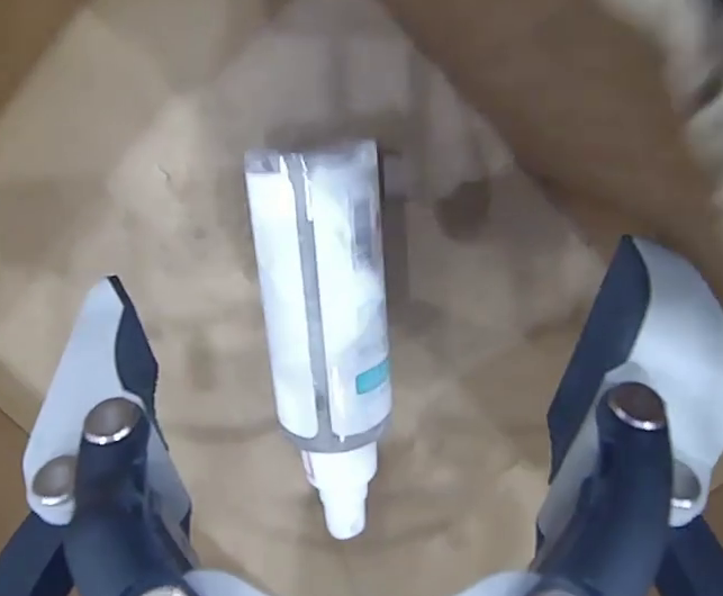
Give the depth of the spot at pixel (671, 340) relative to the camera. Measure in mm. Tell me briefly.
Measured from the camera, the spot at pixel (671, 340) is 87 mm away.
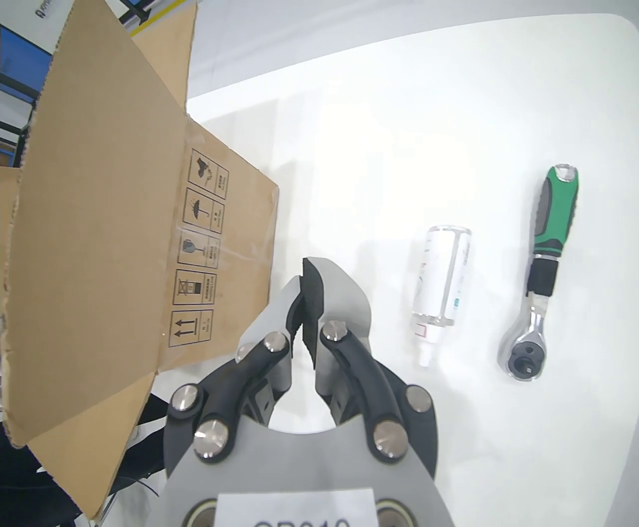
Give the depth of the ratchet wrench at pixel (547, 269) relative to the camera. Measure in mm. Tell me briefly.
Measured from the camera, the ratchet wrench at pixel (547, 269) is 204 mm away.
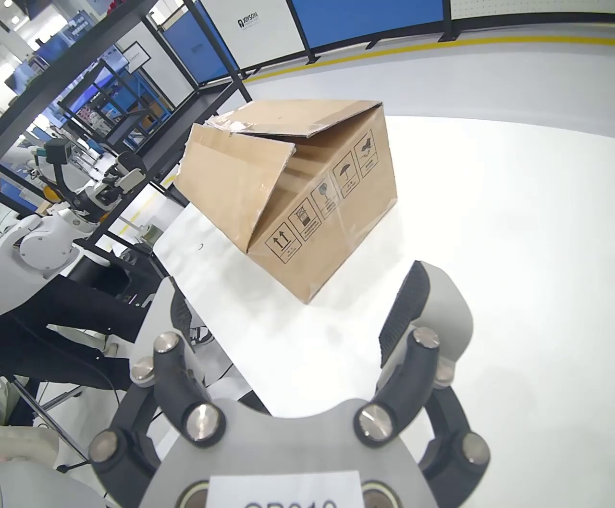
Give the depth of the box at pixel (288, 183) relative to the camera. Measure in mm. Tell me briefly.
Measured from the camera, the box at pixel (288, 183) is 279 mm away.
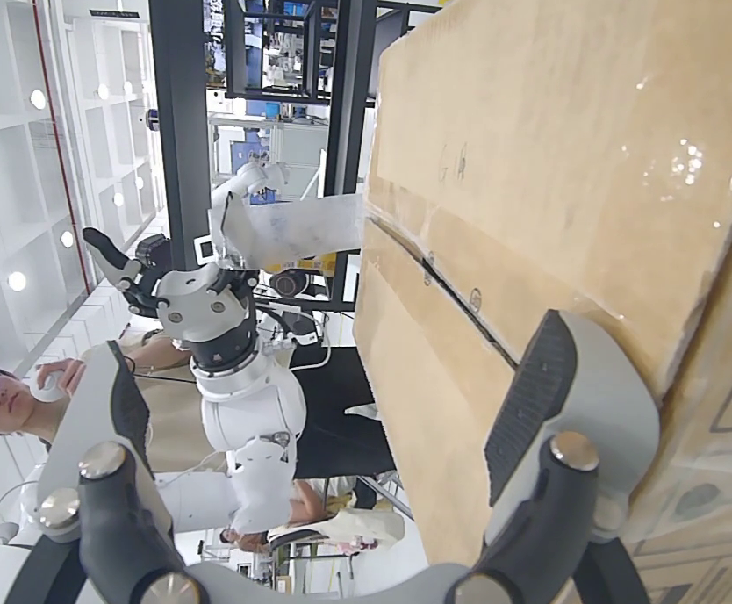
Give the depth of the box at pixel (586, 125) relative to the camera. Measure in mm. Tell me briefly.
Measured from the camera, the box at pixel (586, 125) is 100 mm away.
